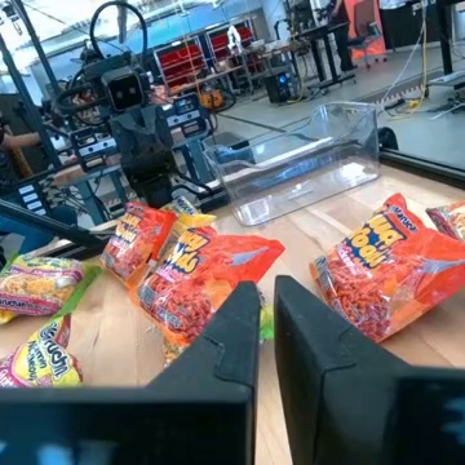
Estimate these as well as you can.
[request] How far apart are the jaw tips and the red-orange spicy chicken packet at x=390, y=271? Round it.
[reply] around 0.26 m
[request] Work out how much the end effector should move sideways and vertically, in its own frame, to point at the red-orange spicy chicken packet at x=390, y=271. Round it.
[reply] right: 0.13 m, down: 0.09 m
